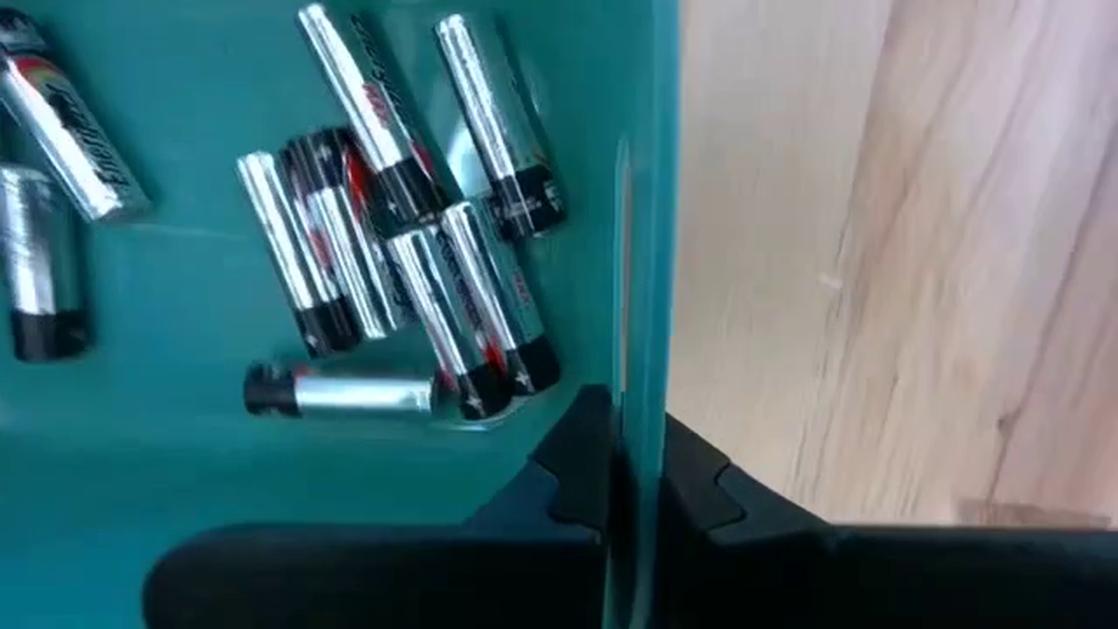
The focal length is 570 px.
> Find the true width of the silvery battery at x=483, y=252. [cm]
Looks like 1.2 centimeters.
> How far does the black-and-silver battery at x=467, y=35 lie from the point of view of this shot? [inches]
Approximately 4.6 inches.
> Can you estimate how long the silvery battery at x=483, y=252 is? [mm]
Around 45 millimeters long.
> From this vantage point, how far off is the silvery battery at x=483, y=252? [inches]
The silvery battery at x=483, y=252 sits about 4.9 inches away.
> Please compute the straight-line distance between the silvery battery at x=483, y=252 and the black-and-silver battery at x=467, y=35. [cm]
Just about 4.5 centimeters.
